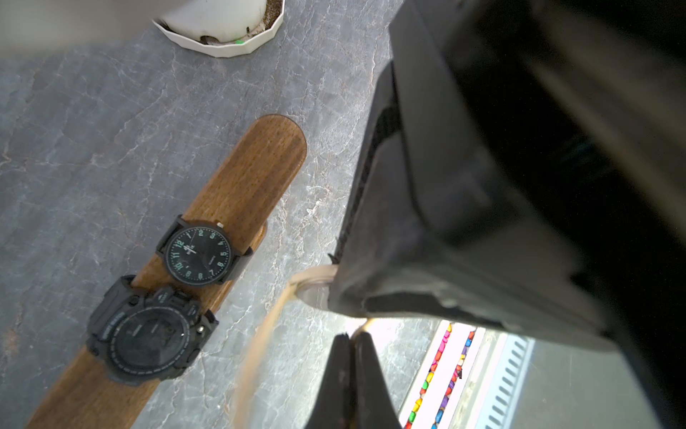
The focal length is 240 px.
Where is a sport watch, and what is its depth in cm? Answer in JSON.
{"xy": [148, 329], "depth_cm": 14.6}
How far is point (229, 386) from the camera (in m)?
0.234
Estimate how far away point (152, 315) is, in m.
0.146
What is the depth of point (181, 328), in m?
0.153
